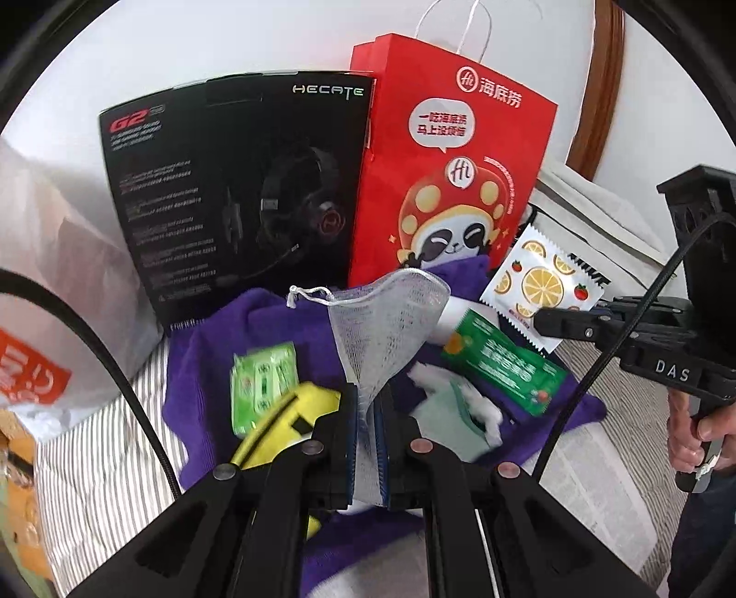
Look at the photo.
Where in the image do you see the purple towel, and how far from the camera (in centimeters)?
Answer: column 276, row 321, 24.9 cm
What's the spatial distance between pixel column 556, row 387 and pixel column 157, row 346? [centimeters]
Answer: 41.5
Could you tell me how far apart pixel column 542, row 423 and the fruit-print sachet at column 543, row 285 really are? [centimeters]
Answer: 13.6
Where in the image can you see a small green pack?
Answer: column 261, row 382
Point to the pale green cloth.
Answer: column 450, row 418
